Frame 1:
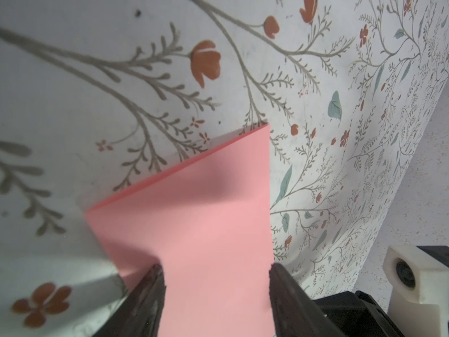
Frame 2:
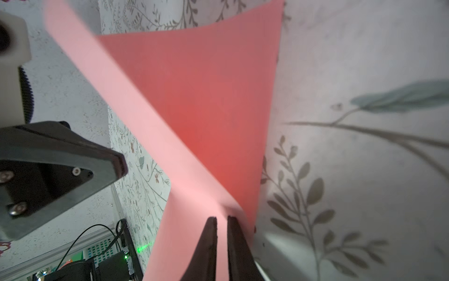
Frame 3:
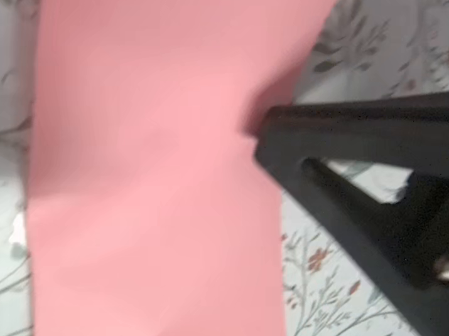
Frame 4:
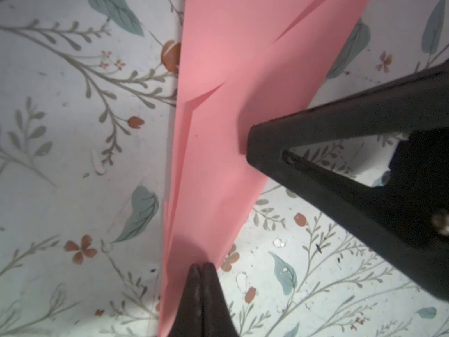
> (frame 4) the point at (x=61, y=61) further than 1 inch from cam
yes
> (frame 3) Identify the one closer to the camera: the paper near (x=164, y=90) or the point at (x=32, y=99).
point at (x=32, y=99)
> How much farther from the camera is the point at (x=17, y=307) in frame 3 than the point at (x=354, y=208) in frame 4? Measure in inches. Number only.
2.1
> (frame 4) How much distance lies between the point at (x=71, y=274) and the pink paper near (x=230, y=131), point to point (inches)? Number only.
3.7
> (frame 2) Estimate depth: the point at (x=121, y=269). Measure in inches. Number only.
13.3
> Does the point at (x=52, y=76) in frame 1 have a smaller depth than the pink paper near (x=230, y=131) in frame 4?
yes
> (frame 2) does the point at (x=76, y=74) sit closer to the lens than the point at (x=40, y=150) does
no
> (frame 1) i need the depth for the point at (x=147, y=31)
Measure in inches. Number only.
2.4
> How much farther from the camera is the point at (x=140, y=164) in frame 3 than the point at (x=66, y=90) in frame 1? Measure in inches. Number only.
3.1
